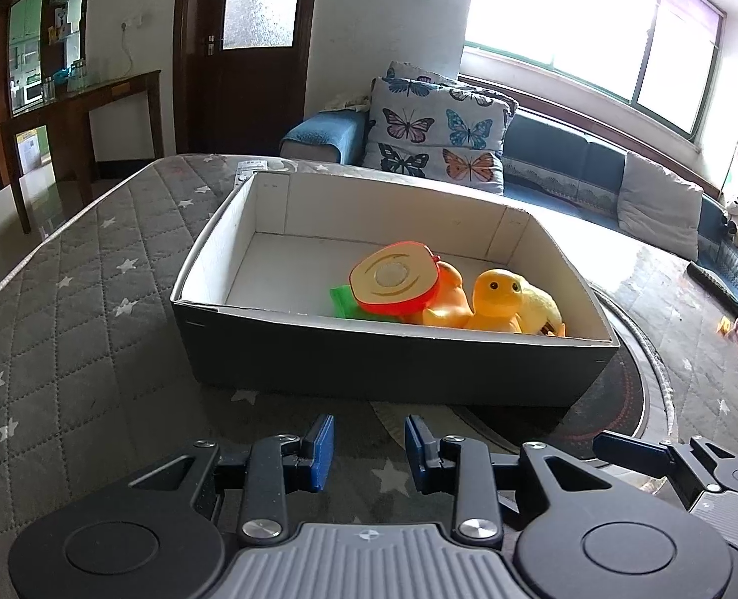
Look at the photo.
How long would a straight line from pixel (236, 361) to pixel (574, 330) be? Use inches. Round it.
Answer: 9in
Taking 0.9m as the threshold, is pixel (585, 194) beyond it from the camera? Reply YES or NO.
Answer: YES
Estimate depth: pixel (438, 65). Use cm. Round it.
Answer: 160cm
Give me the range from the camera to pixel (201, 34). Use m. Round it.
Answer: 1.73m
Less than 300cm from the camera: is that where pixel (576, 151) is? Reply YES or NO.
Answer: YES
